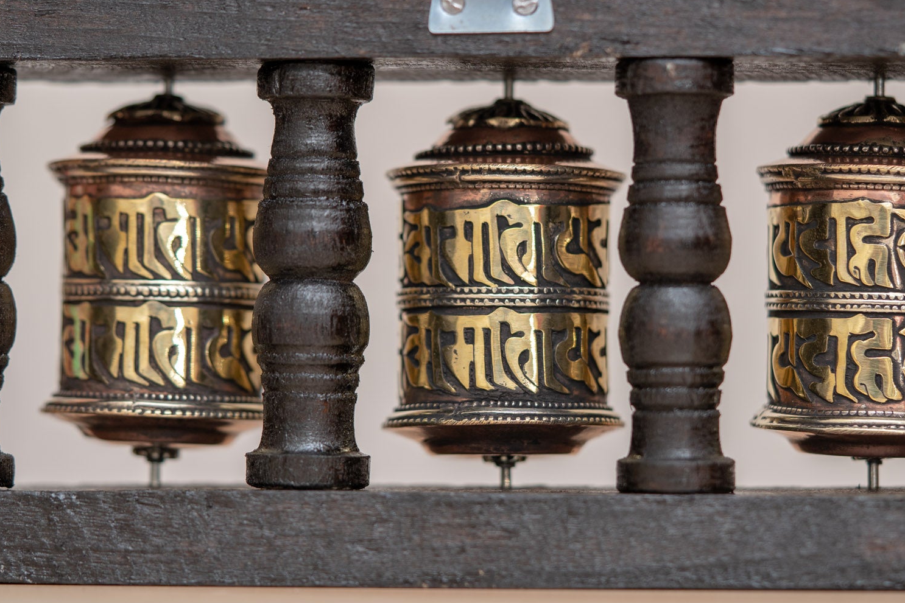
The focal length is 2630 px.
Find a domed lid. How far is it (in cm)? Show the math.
Pixel: (507, 133)
Opposite edges: (415, 155), (590, 148)
Apparent size = √((590 − 415)² + (155 − 148)²) = 175 px
Real size ≈ 3.7 cm
Depth = focal length × real size ÷ apparent size = 2630 × 3.7 ÷ 175 = 55.6 cm
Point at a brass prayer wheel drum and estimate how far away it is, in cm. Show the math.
Pixel: (874, 285)
Opposite edges: (871, 457), (879, 87)
Apparent size = √((879 − 871)² + (457 − 87)²) = 370 px
Real size ≈ 7.6 cm
Depth = focal length × real size ÷ apparent size = 2630 × 7.6 ÷ 370 = 54.0 cm
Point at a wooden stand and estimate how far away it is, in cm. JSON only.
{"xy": [659, 249], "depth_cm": 51.8}
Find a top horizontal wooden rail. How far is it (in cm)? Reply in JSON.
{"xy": [583, 33], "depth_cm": 52.2}
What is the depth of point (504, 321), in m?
0.545
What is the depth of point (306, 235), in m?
0.527
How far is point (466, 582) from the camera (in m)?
0.516
